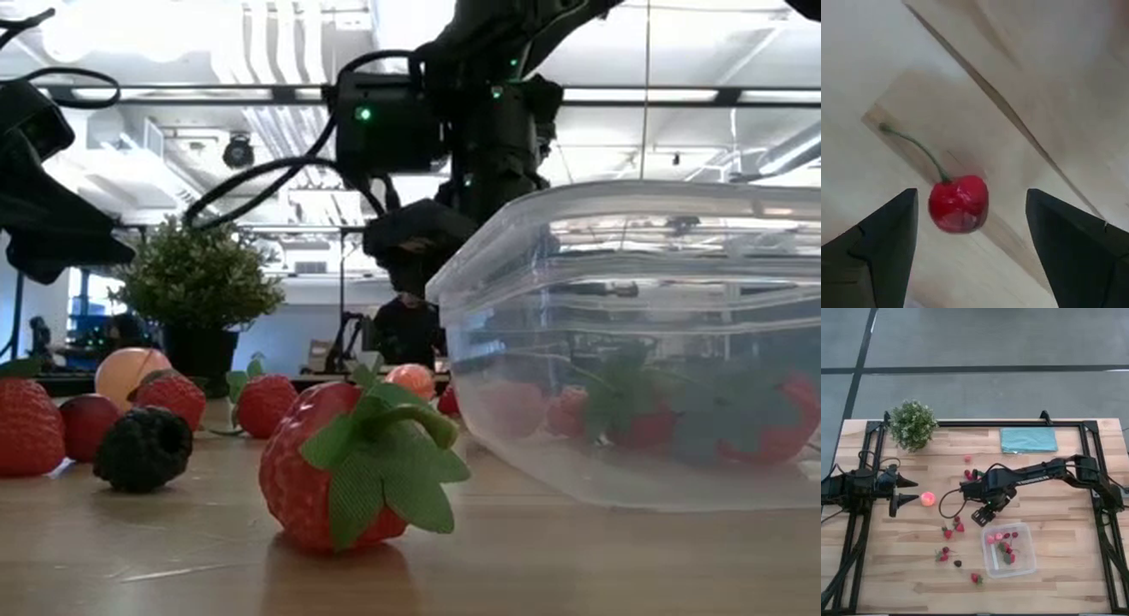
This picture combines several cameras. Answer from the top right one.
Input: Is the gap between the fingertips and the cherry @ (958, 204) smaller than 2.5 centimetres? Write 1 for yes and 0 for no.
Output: 1
